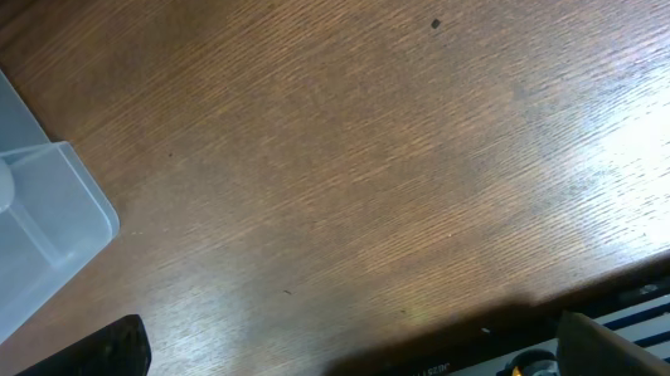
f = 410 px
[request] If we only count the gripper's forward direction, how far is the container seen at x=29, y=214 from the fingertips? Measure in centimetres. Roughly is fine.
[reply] 19 centimetres
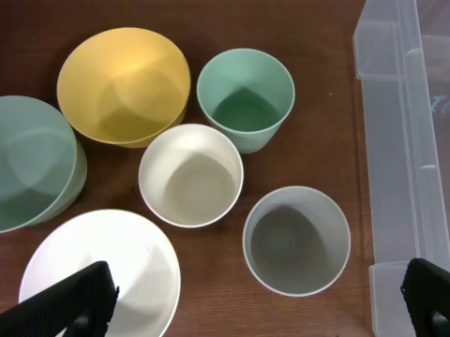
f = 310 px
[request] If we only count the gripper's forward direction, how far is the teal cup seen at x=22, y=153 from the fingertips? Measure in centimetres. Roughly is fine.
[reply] 20 centimetres
